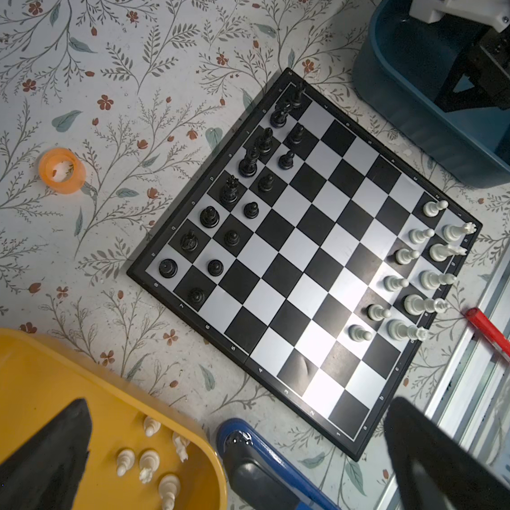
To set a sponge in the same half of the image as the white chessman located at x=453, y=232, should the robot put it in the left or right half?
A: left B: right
B: right
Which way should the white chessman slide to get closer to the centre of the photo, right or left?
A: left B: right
A: left
